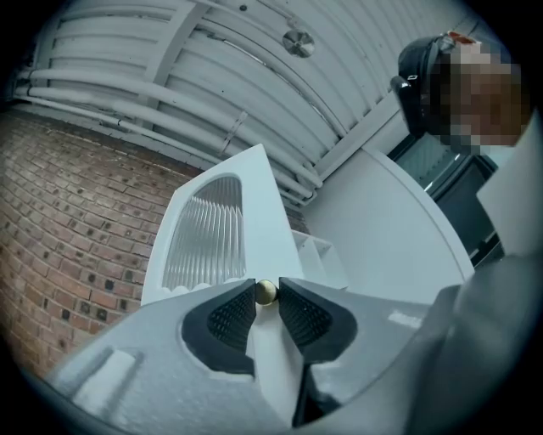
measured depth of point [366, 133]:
104.8 cm
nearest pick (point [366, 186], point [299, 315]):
point [299, 315]
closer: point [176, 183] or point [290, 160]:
point [176, 183]
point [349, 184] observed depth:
123.6 cm
